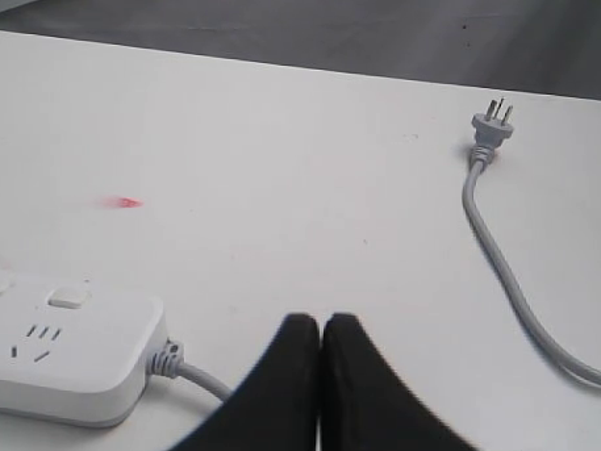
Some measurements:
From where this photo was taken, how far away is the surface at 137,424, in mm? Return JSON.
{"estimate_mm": 311}
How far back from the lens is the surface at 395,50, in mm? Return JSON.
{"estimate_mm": 1199}
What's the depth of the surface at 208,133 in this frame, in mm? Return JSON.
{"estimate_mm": 551}
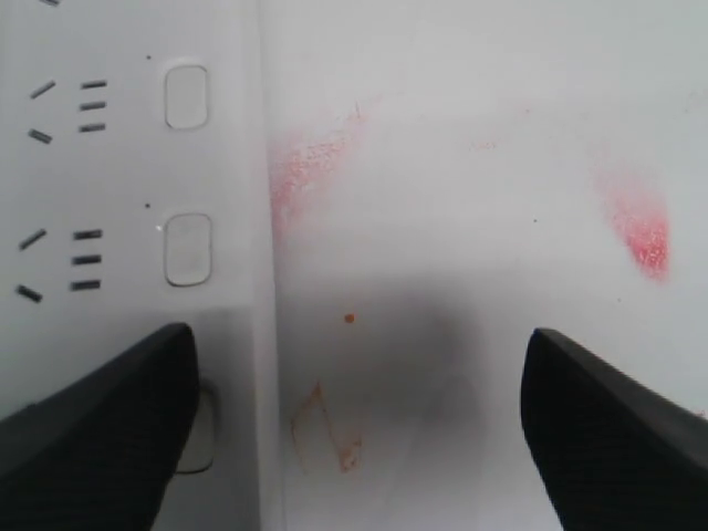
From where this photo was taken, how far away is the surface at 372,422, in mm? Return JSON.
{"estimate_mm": 152}
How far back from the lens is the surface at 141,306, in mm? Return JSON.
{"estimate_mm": 131}
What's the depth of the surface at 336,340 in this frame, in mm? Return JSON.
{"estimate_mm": 157}
